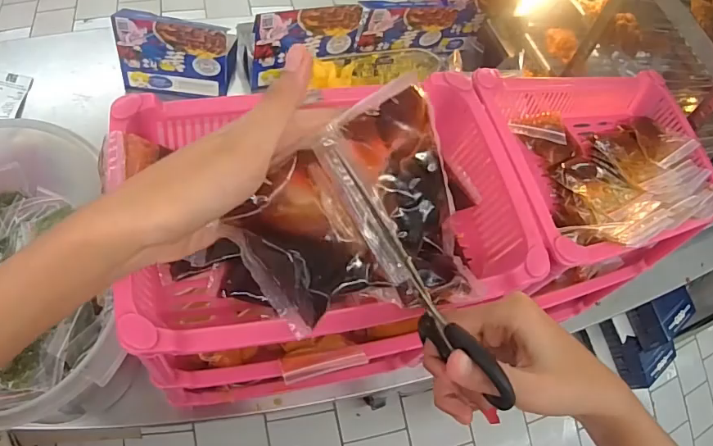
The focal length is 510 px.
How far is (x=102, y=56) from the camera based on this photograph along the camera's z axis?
779 millimetres

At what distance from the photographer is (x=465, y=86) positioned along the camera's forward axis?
0.412 meters

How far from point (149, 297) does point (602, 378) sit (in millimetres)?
290

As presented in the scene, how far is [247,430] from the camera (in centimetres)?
130.7

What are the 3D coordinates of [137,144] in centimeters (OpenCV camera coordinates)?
(-14.9, -5.3, 32.0)

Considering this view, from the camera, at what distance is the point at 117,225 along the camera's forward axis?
0.198 m

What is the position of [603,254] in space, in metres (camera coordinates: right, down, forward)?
(0.195, 0.029, 0.363)

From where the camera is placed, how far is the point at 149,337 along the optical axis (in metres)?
0.264

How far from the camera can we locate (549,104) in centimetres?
50.4

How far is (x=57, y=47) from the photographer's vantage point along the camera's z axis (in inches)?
30.12

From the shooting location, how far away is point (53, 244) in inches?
7.66

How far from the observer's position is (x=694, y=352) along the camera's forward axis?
5.800 feet

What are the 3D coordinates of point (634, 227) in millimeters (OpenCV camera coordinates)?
(241, 10, 386)
